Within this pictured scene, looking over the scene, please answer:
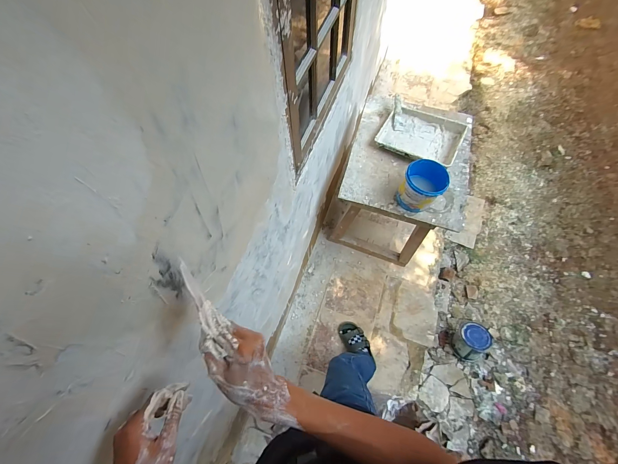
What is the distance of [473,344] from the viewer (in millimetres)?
1390

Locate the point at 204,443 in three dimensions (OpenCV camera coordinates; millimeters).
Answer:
(-300, 605, 782)

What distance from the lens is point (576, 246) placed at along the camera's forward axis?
1856mm

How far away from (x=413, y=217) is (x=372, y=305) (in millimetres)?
590

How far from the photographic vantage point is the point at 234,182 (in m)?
0.501

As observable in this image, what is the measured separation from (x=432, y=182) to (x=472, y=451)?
1375 mm

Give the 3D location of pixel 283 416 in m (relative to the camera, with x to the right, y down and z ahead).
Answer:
(-0.031, 0.226, 0.335)

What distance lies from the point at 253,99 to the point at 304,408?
0.479 m

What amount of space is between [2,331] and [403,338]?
4.956ft

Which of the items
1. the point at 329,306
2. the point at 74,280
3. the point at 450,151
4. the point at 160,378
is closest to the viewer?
the point at 74,280

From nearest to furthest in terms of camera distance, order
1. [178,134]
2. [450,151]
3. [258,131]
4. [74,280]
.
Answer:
[74,280]
[178,134]
[258,131]
[450,151]

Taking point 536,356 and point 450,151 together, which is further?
point 536,356

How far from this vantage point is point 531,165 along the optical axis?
2130mm

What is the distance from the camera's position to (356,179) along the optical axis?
48.13 inches

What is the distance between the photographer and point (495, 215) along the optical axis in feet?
6.292

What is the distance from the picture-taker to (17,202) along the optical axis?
19.9 centimetres

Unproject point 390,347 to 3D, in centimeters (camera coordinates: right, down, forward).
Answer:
(43.0, 60.7, 143.0)

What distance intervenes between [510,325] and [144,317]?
76.26 inches

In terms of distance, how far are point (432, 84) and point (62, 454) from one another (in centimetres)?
284.7

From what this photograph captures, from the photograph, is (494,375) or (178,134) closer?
(178,134)

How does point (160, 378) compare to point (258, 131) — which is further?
point (258, 131)

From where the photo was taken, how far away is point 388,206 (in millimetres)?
1166

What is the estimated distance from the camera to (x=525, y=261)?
181.0cm
